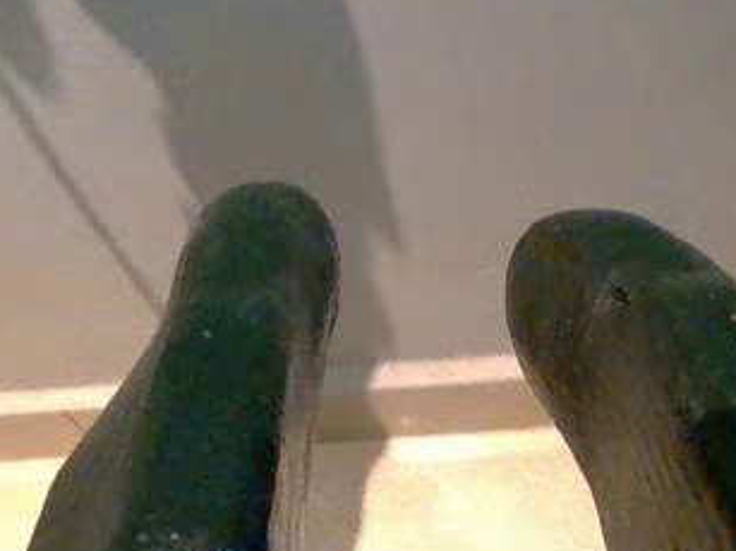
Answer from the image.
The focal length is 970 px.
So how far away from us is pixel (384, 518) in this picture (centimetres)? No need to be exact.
Approx. 78 centimeters.
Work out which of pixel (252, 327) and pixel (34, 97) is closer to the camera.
Pixel (252, 327).
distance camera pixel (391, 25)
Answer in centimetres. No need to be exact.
Approx. 45 centimeters.
